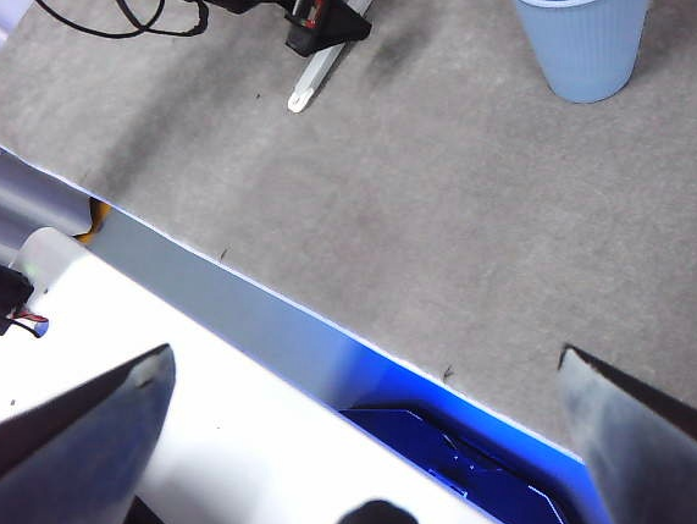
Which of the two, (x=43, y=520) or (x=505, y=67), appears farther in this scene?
(x=505, y=67)

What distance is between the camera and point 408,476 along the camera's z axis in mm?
336

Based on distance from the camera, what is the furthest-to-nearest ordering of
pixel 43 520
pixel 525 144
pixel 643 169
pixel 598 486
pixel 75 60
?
pixel 75 60, pixel 525 144, pixel 643 169, pixel 598 486, pixel 43 520

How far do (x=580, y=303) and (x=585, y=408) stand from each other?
0.755 ft

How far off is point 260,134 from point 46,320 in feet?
0.875

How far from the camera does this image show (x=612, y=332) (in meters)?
0.316

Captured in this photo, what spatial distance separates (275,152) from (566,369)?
393 millimetres

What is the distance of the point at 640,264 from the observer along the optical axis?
32.1 centimetres

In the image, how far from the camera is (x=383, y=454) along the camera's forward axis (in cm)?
34.7

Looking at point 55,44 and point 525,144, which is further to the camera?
point 55,44

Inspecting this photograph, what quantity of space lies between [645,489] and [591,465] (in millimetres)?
18

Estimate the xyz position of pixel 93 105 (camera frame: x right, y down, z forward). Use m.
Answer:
(-0.285, -0.175, 0.627)

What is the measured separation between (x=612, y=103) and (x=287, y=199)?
253mm

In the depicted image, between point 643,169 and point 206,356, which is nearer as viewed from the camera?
point 643,169

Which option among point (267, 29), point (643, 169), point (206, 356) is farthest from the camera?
point (267, 29)

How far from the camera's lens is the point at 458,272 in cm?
37.0

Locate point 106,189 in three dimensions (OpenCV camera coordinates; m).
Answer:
(-0.242, -0.073, 0.564)

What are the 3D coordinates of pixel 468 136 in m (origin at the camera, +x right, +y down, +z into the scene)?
(0.089, -0.093, 0.403)

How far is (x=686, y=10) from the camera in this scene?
1.180 ft

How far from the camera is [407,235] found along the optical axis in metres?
0.397

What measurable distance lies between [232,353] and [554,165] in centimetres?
27.1

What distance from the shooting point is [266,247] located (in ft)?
1.478

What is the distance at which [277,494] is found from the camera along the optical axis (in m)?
0.369
